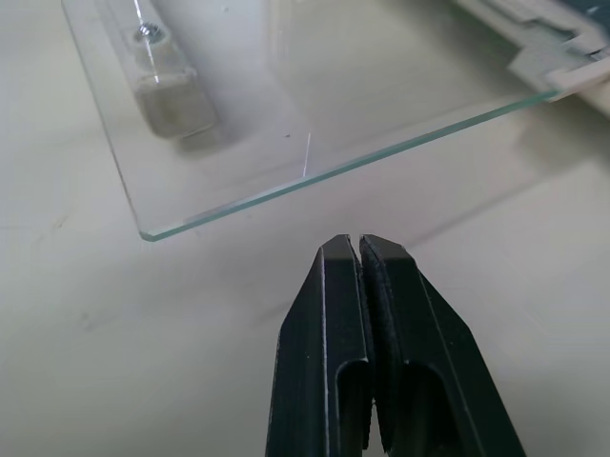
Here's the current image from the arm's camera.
From the camera, how far is the spot at pixel 75,247? (Unit: cm) 12.2 centimeters
Compare the depth of the spot at pixel 477,359 and the spot at pixel 213,242; which is closer to the camera? The spot at pixel 477,359
camera to the spot at pixel 145,347 distance pls
(Unit: cm) 10.5 centimeters
So how far away from us is the spot at pixel 178,257 in this picture? (Unit: cm) 12.0 centimeters
From the camera, how far is the spot at pixel 294,337? (Unit: cm) 6.5 centimeters
From the camera, how far is the spot at pixel 518,178? (Unit: cm) 14.7 centimeters
